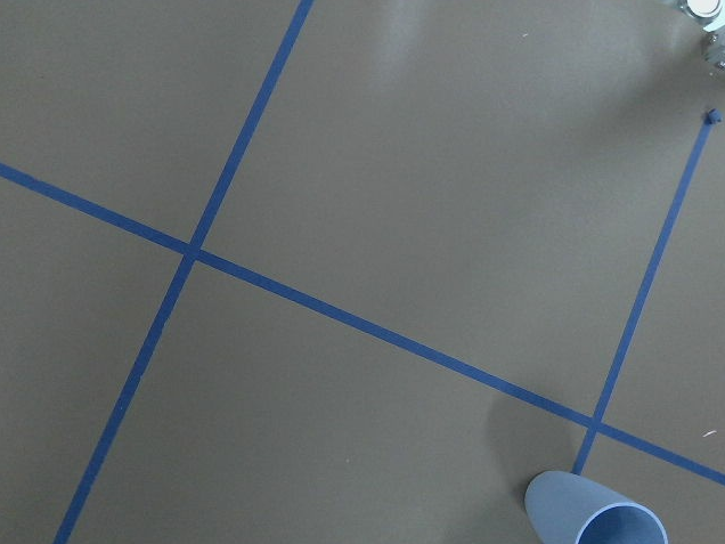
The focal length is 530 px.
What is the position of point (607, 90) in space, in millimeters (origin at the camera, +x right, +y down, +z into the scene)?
(233, -173, 506)

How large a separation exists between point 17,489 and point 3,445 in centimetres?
3.7

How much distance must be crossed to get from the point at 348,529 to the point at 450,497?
3.77 inches

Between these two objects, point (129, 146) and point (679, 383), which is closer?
point (129, 146)

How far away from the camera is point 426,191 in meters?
0.477

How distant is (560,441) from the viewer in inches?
19.46

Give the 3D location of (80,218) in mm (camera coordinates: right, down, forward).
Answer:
(-229, -44, 431)

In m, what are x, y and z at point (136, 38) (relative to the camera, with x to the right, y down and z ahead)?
(-0.187, -0.194, 0.440)

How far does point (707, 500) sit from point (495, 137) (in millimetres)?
413

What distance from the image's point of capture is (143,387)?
43.7 centimetres

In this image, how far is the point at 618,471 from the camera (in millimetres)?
503

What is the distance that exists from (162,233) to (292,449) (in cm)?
21.4

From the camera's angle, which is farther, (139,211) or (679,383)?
(679,383)

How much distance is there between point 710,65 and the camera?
20.63 inches

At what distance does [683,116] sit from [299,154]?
377 millimetres

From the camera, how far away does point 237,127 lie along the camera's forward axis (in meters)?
0.452

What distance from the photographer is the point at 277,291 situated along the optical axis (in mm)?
455

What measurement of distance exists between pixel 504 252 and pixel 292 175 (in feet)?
0.670

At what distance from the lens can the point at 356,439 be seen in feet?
1.523

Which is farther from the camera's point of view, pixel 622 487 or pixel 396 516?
pixel 622 487

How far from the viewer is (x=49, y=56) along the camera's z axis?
42.9 centimetres
